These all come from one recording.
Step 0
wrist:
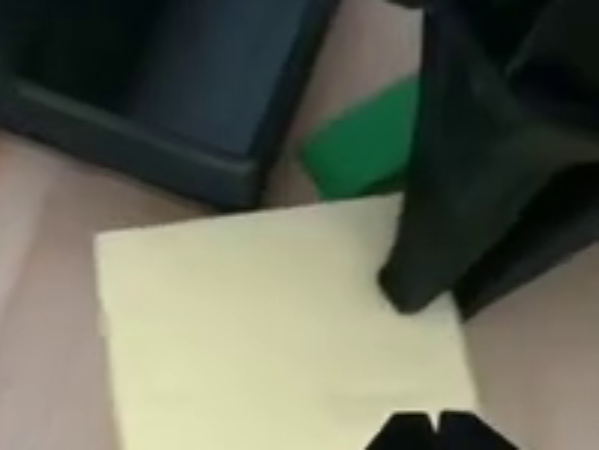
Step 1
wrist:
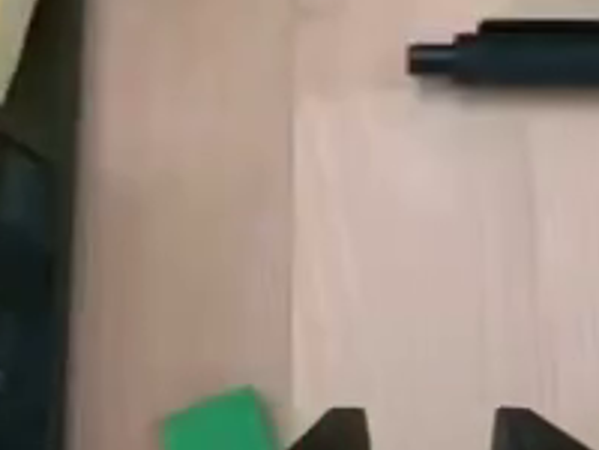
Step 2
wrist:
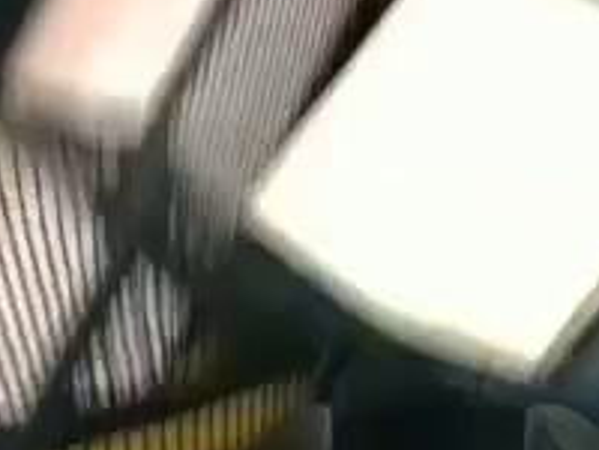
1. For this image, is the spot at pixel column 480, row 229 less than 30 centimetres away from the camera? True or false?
True.
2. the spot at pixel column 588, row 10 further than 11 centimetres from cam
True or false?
True.
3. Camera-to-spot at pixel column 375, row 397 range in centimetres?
Roughly 18.2 centimetres.
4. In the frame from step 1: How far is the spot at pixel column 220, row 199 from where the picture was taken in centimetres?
It's 20.6 centimetres away.
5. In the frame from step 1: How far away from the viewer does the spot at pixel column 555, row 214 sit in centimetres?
Estimated at 18.4 centimetres.
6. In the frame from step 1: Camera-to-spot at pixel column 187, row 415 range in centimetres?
Its depth is about 19.3 centimetres.
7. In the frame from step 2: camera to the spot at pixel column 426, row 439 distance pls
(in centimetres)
I'd say 17.8 centimetres.
